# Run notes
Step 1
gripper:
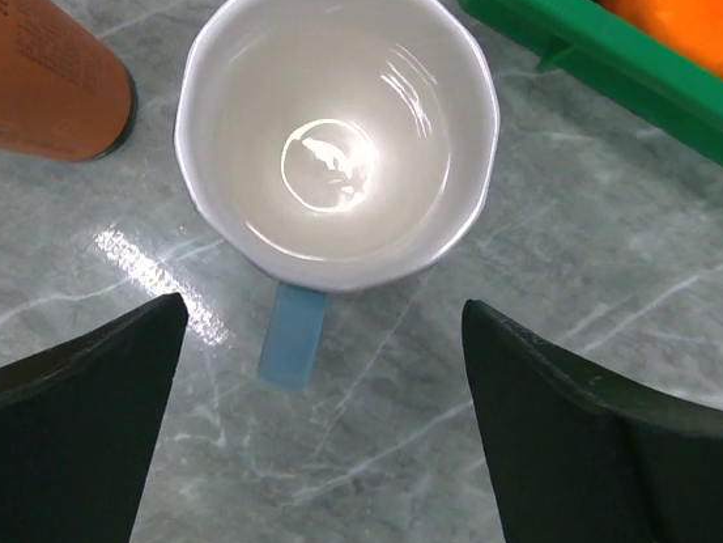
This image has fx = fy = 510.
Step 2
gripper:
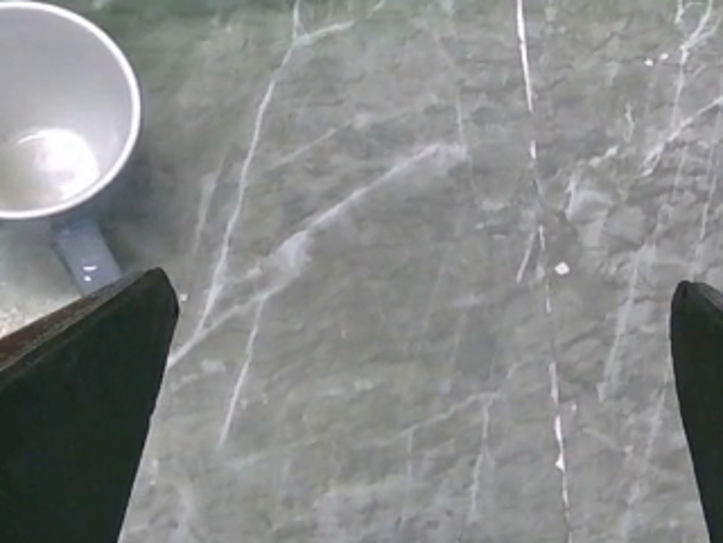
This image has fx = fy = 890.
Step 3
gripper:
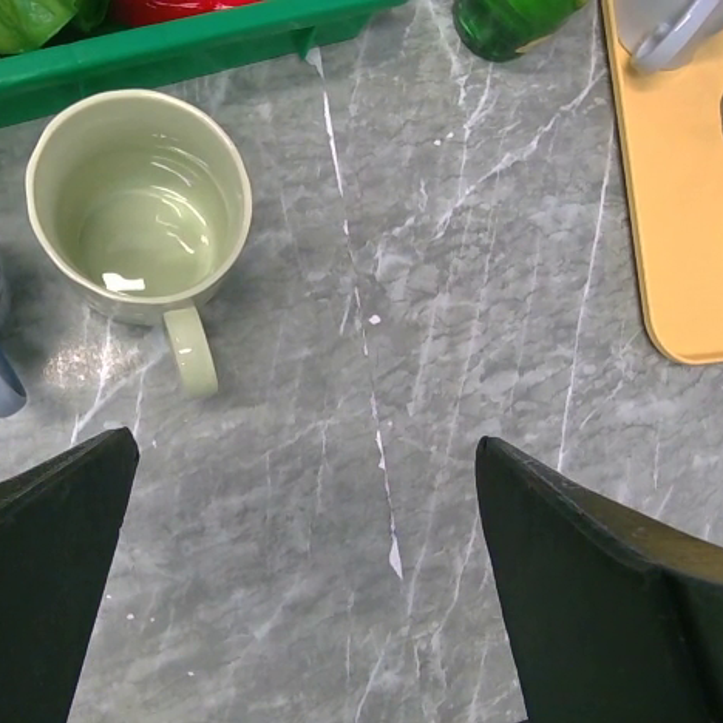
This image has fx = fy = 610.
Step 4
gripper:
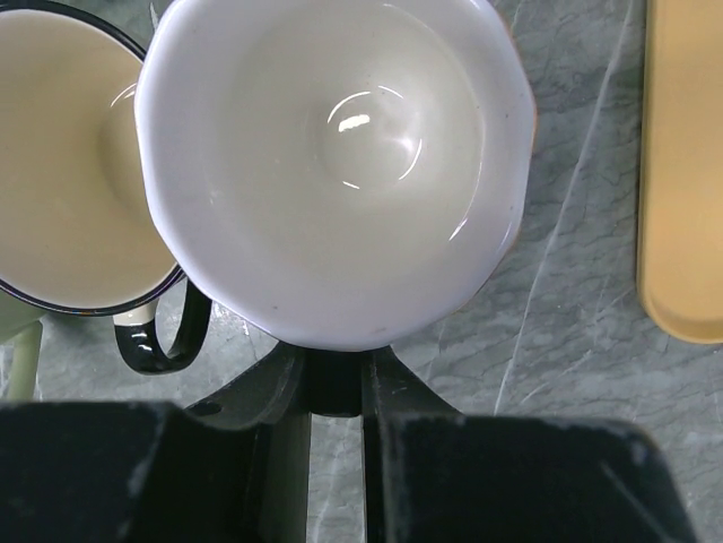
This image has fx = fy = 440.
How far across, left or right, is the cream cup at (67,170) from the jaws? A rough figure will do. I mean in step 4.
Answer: left 11 centimetres
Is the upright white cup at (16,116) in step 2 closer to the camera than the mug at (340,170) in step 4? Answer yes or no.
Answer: no
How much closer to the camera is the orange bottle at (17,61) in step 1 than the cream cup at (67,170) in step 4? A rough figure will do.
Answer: 4 centimetres
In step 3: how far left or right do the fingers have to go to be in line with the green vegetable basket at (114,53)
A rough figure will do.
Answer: left 9 centimetres
